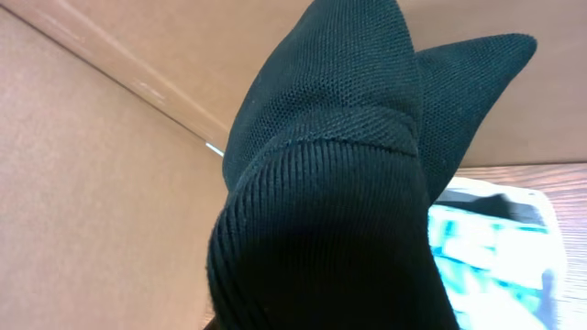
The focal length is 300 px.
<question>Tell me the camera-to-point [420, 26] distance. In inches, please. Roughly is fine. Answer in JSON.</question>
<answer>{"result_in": 10}</answer>
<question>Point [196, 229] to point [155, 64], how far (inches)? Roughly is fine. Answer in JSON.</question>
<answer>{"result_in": 13}</answer>
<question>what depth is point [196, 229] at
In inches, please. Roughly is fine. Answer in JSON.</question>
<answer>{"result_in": 22}</answer>
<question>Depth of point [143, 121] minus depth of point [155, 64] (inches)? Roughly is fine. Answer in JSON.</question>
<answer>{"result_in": 5}</answer>
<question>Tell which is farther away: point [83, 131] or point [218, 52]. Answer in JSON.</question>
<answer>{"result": "point [83, 131]"}</answer>
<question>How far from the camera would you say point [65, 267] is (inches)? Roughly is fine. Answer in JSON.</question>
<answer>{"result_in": 15}</answer>
